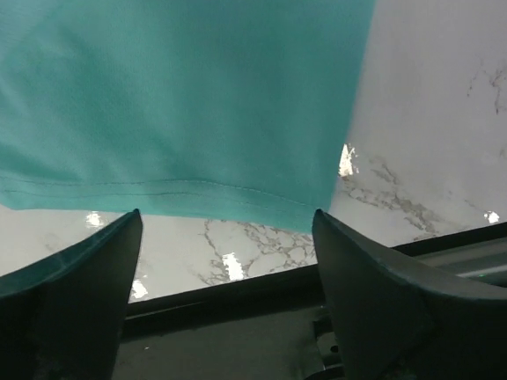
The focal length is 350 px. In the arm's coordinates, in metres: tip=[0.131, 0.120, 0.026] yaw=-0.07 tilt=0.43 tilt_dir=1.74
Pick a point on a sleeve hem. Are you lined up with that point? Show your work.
Sleeve hem: pixel (153, 191)
Spot straight below the gripper: (230, 198)
Offset right in the picture ≈ -0.038 m
Offset up in the picture ≈ 0.002 m
Picture right, in the arm's axes = (cos(yaw), sin(yaw)) = (cos(-0.07), sin(-0.07)) = (0.998, -0.070)
Picture up, in the arm's axes = (-sin(yaw), cos(yaw)) = (0.070, 0.998)
Move = offset right × picture right + offset up × picture up = -0.038 × (0.998, -0.070) + 0.002 × (0.070, 0.998) = (-0.038, 0.005) m
Goal = tip + move = (0.131, 0.120) + (-0.038, 0.005) = (0.093, 0.125) m
Length of the move = √((-0.038)² + 0.005²) = 0.038 m
Lined up (within 0.02 m)? 0.038 ≥ 0.02, so no
